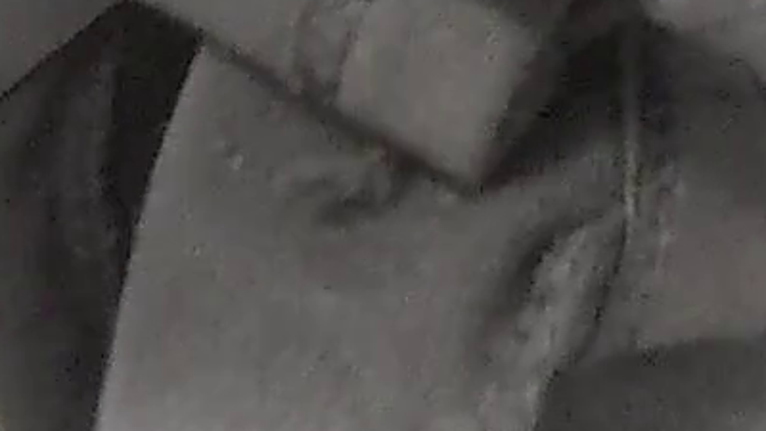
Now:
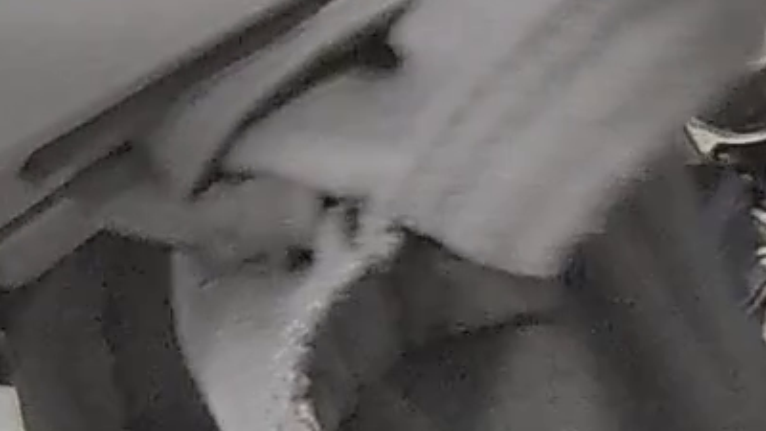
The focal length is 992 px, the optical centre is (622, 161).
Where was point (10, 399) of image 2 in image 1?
out of view
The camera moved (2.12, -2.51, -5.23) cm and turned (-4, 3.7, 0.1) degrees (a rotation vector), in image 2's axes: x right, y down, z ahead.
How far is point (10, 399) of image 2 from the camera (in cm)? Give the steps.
In image 1: out of view, so can't triangulate
Depth: about 13.0 cm
